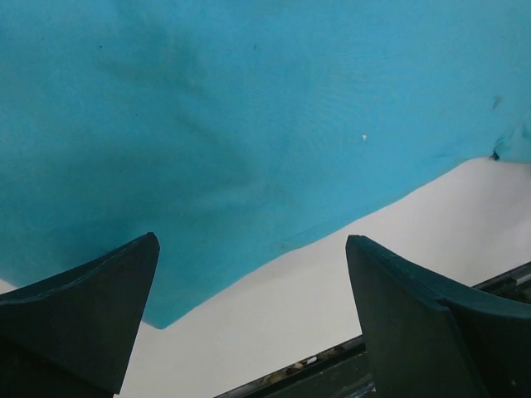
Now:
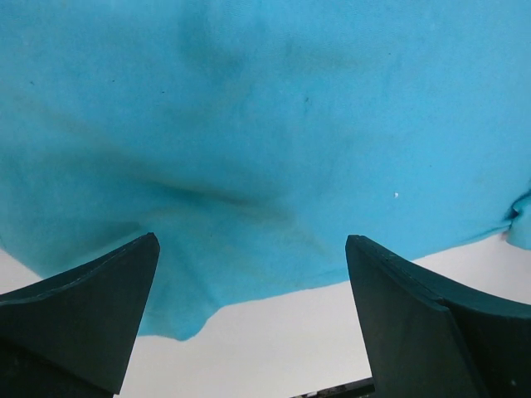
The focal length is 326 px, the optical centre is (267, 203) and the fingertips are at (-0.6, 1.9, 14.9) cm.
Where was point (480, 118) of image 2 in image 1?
[434, 48]
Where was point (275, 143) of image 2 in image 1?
[232, 97]
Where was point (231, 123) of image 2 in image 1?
[184, 79]
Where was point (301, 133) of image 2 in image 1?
[256, 84]
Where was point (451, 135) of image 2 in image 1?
[409, 68]
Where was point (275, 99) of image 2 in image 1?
[224, 48]
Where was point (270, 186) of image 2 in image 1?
[235, 147]
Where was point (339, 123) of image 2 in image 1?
[293, 68]
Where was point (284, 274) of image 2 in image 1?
[268, 238]
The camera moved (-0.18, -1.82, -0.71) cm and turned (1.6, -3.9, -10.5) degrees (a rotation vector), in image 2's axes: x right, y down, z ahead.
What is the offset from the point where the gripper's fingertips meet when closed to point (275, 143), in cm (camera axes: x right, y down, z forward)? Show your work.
Match in image 1: (232, 97)
Lens distortion: small
Without the rotation = (232, 97) rotated by (-1.6, 3.9, 10.5) degrees = (273, 105)
Shift in y = 105 - 143 = -38 px
Pixels from centre = 105 - 203 = -98 px
Depth = (focal length × move down - pixels from centre × move ahead) / shift = (326 × (-1.82) - (-98) × (-0.71)) / (-38) = (-593.32 - 69.58) / (-38) = -662.9 / (-38) = 17.4 cm
Right of the camera = (x - centre x) × depth / focal length = (275 - 267) × 17.4 / 326 = 0.4 cm
Down from the camera = (y - centre y) × depth / focal length = (143 - 203) × 17.4 / 326 = -3.2 cm
From the fingertips = (right, down, depth) - fingertips = (0.4, -3.2, 17.4) - (-0.6, 1.9, 14.9) = (1.0, -5.1, 2.5) cm
Between the fingers? no
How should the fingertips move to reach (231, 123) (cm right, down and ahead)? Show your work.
Match in image 1: (184, 79)
Lens distortion: small
Without the rotation = (184, 79) rotated by (-1.6, 3.9, 10.5) degrees = (230, 80)
Shift in y = 80 - 123 = -43 px
Pixels from centre = 80 - 203 = -123 px
Depth = (focal length × move down - pixels from centre × move ahead) / shift = (326 × (-1.82) - (-123) × (-0.71)) / (-43) = (-593.32 - 87.33) / (-43) = -680.65 / (-43) = 15.8 cm
Right of the camera = (x - centre x) × depth / focal length = (231 - 267) × 15.8 / 326 = -1.7 cm
Down from the camera = (y - centre y) × depth / focal length = (123 - 203) × 15.8 / 326 = -3.9 cm
From the fingertips = (right, down, depth) - fingertips = (-1.7, -3.9, 15.8) - (-0.6, 1.9, 14.9) = (-1.1, -5.8, 0.9) cm
Between the fingers? no
